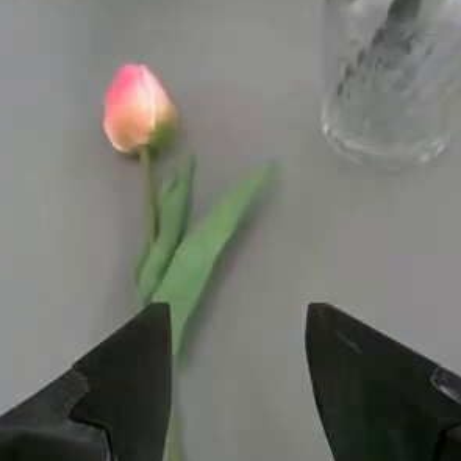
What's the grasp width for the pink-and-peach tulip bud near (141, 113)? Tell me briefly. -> Approximately 3.2cm.
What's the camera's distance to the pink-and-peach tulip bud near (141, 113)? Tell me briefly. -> It's 22.8cm away.
